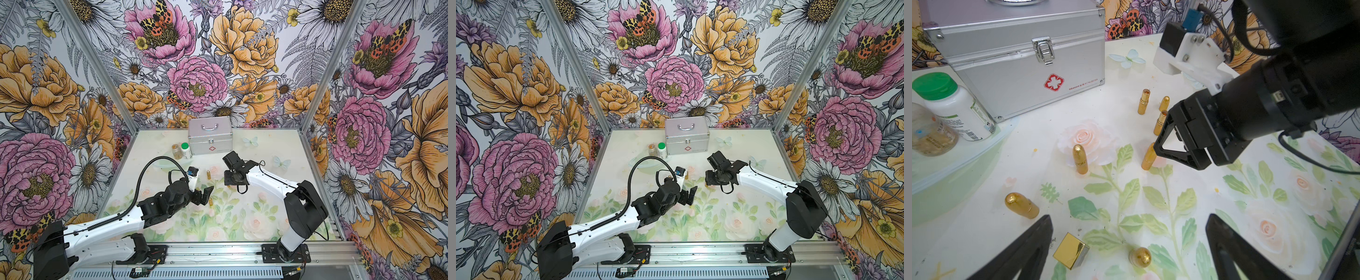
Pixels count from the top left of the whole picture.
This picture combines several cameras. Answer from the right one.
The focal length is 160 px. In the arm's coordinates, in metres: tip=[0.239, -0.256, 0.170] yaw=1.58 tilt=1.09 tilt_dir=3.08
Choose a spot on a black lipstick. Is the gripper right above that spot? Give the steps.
Black lipstick: pixel (1071, 250)
Going straight down, the gripper lands at: (1116, 241)
Gap right in the image ≈ -0.050 m
Gap up in the image ≈ -0.011 m
Image right, in the arm's axes = (cos(yaw), sin(yaw)) = (cos(1.58), sin(1.58)) = (-0.009, 1.000)
Image up, in the arm's axes = (-sin(yaw), cos(yaw)) = (-1.000, -0.009)
Move = gap right × image right + gap up × image up = -0.050 × (-0.009, 1.000) + (-0.011) × (-1.000, -0.009) = (0.011, -0.050) m
Target = tip + move = (0.239, -0.256) + (0.011, -0.050) = (0.250, -0.306) m
Length of the move = √(0.011² + (-0.050)²) = 0.051 m
Lined up (within 0.02 m)? 0.051 ≥ 0.02, so no
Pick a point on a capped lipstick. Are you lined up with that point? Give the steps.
Capped lipstick: pixel (1079, 158)
Going straight down, the gripper lands at: (1116, 241)
Gap right in the image ≈ -0.064 m
Gap up in the image ≈ 0.099 m
Image right, in the arm's axes = (cos(yaw), sin(yaw)) = (cos(1.58), sin(1.58)) = (-0.009, 1.000)
Image up, in the arm's axes = (-sin(yaw), cos(yaw)) = (-1.000, -0.009)
Move = gap right × image right + gap up × image up = -0.064 × (-0.009, 1.000) + 0.099 × (-1.000, -0.009) = (-0.098, -0.065) m
Target = tip + move = (0.239, -0.256) + (-0.098, -0.065) = (0.141, -0.321) m
Length of the move = √((-0.098)² + (-0.065)²) = 0.118 m
Lined up (within 0.02 m)? 0.118 ≥ 0.02, so no
